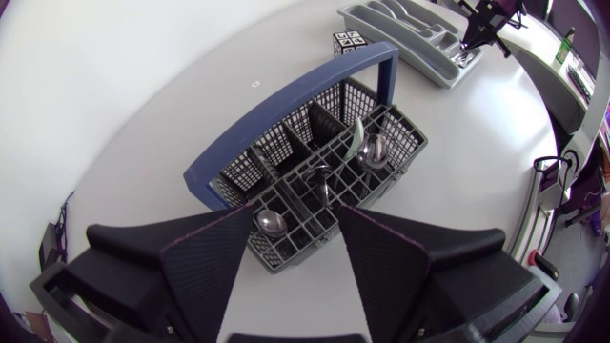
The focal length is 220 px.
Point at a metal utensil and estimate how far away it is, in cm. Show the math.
Location: (272, 223)
Endpoints: (261, 230), (281, 216)
Size in the image = √((281 - 261)² + (230 - 216)²) = 24 px
True size ≈ 2.1 cm
Distance = focal length · true size / size in the image = 220 · 2.1 / 24 = 19.2 cm
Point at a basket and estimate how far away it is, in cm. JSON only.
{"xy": [315, 115], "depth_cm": 28.6}
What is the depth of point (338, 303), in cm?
24.7
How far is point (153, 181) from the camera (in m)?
0.392
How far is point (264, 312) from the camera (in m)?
0.254
